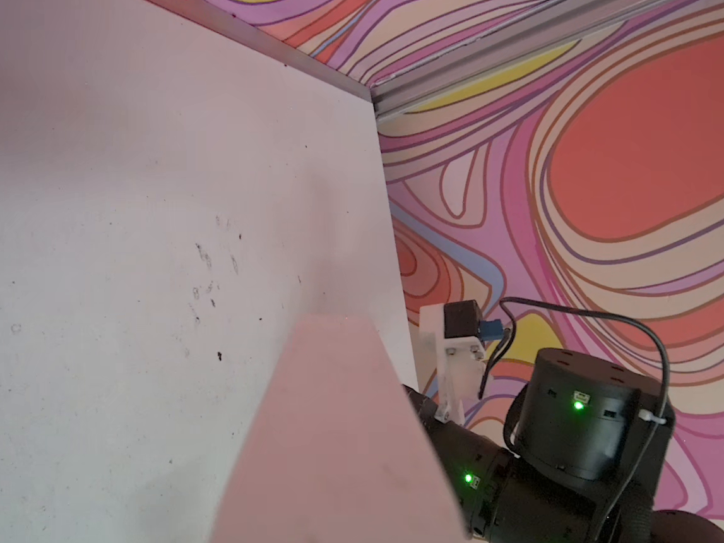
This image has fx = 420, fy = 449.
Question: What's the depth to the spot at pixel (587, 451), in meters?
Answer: Estimated at 0.23 m.

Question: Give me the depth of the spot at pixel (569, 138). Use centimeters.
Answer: It's roughly 51 cm from the lens.

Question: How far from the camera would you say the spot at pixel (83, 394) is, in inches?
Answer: Approximately 8 in.

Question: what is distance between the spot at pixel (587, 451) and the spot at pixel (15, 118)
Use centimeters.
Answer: roughly 33 cm

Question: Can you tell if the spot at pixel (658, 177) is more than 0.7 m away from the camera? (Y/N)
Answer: N

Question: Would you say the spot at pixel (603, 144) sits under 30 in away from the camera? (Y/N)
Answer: Y

